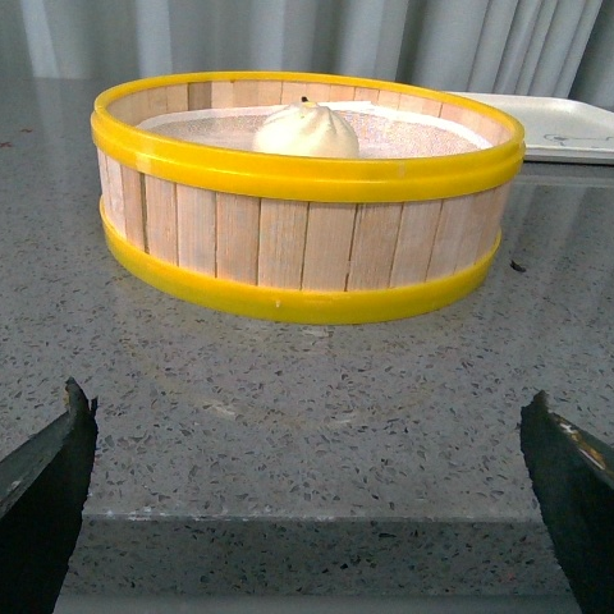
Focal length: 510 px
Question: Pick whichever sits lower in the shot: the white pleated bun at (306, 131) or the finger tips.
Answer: the finger tips

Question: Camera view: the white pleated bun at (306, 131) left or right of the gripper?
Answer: right

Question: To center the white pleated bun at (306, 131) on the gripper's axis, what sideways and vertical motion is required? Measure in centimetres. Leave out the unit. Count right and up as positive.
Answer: (1.6, 2.1)

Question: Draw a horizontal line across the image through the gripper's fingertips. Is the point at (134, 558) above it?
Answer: no

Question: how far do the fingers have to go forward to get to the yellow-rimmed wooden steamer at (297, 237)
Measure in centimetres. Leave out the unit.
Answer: 10.3

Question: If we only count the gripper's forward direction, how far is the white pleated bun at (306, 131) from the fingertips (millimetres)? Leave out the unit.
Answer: 190

